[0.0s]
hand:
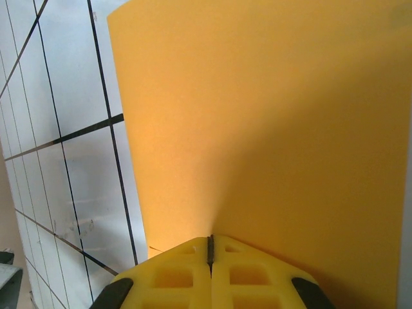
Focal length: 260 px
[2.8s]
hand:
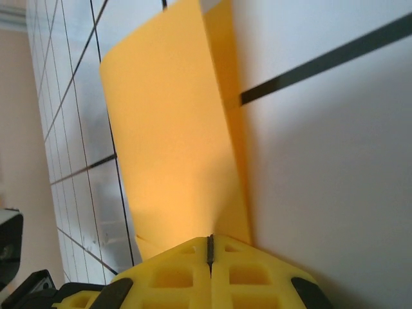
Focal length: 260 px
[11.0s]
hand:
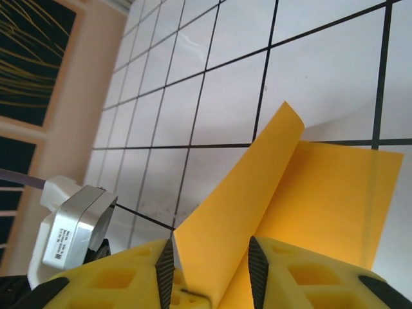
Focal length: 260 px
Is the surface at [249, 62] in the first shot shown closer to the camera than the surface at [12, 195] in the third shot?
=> yep
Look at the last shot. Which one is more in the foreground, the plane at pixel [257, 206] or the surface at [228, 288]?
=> plane at pixel [257, 206]
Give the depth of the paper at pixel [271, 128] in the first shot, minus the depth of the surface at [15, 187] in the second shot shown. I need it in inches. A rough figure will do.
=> -20
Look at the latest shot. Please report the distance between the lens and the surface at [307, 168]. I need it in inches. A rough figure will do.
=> 7
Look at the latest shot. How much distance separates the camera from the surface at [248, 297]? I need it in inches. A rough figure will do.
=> 8
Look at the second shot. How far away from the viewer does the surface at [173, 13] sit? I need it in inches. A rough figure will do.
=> 4
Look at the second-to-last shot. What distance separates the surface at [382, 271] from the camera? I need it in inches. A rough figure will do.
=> 2
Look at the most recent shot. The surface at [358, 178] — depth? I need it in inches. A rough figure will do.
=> 6
